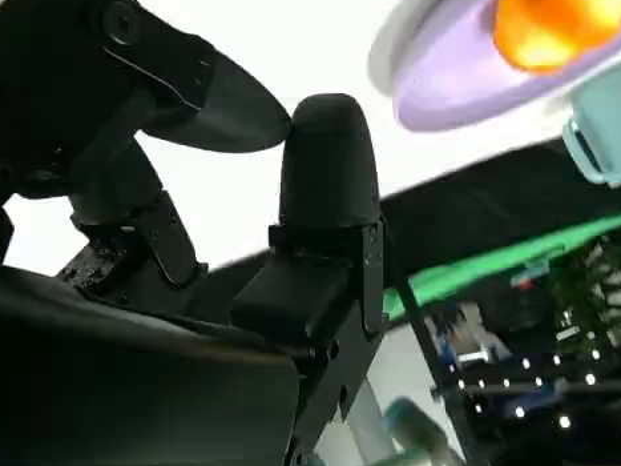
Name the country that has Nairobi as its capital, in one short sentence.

Nairobi is the capital of Kenya.

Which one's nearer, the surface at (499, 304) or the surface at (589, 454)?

The surface at (499, 304)

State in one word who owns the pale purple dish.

Unknown

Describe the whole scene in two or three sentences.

A black robotic gripper with dark, rounded fingertips fills the left side of the view, over a bright white surface. At the upper right, a bright orange item sits in a pale purple dish, with a light teal object near the right edge. The tilted background is dark and cluttered, with a green strip and rows of small bright lights.

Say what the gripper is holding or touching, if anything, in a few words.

Nothing; its fingertips are empty.

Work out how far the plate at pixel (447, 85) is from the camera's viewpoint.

About 34.8 cm

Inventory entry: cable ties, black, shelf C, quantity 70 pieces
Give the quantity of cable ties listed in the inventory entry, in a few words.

70 pieces

